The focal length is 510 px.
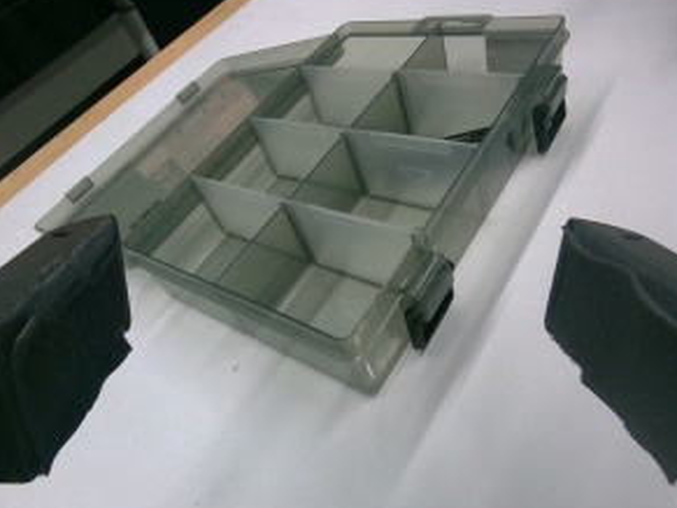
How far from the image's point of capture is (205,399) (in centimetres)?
20.6

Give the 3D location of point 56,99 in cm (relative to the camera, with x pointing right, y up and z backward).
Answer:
(-94.8, 52.1, -164.1)

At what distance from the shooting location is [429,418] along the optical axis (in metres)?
0.17

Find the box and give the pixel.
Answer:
(336, 182)

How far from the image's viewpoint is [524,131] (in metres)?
0.23

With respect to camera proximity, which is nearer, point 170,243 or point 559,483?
point 559,483

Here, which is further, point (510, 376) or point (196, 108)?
point (196, 108)

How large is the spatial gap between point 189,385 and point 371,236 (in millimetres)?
101

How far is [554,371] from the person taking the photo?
17.4 cm

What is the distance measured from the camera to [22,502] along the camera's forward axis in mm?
196

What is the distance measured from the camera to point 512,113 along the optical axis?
215 mm

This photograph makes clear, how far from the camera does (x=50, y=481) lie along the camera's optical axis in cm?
19.9

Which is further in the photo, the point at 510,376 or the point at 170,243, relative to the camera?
the point at 170,243

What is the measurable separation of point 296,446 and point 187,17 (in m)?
2.17

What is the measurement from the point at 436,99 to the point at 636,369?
0.647ft

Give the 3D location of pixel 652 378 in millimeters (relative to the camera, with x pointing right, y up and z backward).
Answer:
(47, -19, -78)

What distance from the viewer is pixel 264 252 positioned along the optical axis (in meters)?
0.21

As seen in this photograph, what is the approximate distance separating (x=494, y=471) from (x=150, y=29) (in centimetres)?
206.9
